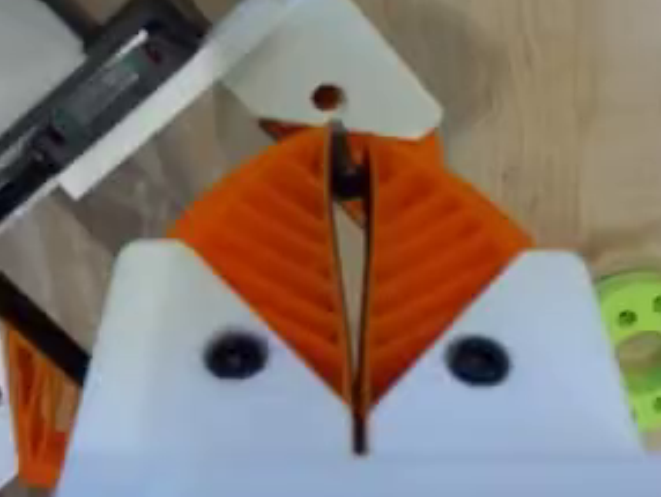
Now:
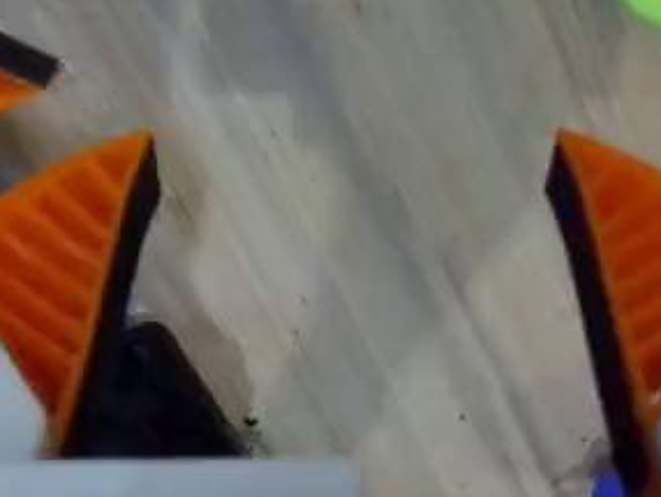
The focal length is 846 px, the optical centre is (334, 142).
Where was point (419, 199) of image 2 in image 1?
out of view
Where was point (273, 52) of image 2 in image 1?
hidden
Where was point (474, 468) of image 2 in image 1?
out of view
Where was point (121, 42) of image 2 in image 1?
hidden
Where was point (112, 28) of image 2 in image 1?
hidden
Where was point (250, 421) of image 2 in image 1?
out of view
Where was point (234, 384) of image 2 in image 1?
out of view
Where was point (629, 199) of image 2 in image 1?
on the gripper
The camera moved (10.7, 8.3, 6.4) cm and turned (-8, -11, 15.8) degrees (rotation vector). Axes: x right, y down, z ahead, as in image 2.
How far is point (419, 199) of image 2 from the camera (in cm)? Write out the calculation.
Match in image 1: out of view, so can't triangulate
Estimated depth: about 42.2 cm
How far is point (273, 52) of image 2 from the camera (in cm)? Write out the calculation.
Match in image 1: hidden, so can't triangulate
Estimated depth: about 39.2 cm
